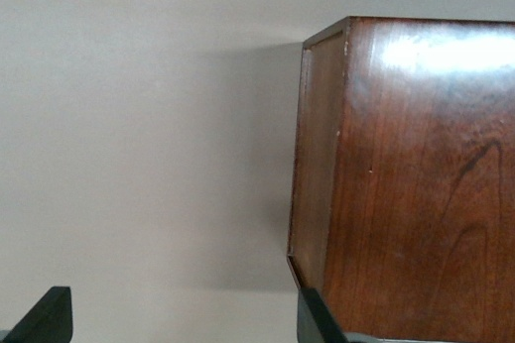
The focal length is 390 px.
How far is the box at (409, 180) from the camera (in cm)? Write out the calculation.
True span ≈ 33.8 cm
Edges: (403, 338), (416, 19)
Span in the image = √((416 - 403)² + (338 - 19)²) = 319 px
Distance = focal length × true span / span in the image = 390 × 33.8 / 319 = 41.3 cm
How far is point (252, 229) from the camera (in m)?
0.628
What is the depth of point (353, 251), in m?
0.408
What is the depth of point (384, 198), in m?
0.397
